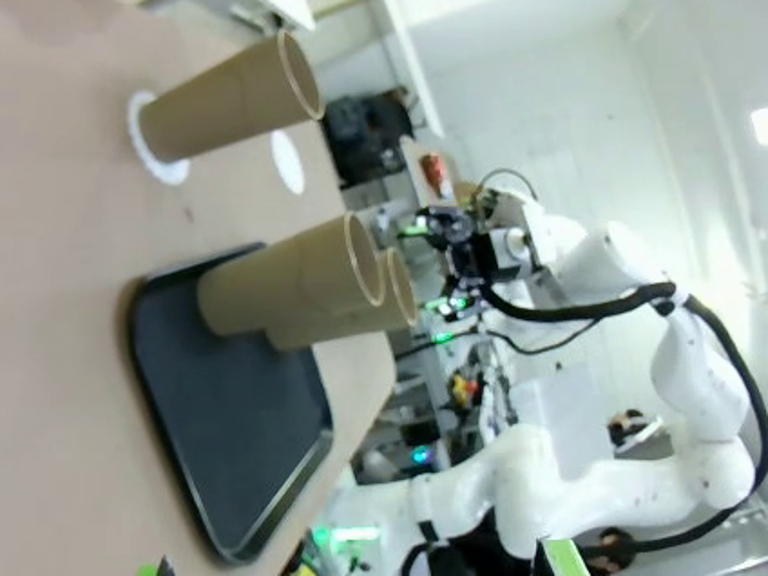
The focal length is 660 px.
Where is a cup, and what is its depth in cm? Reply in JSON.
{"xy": [263, 91], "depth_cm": 53.9}
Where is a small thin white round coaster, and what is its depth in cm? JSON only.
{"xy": [171, 172], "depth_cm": 62.6}
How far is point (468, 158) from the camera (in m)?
4.748
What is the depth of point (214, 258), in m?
0.641
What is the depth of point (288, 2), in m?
1.249
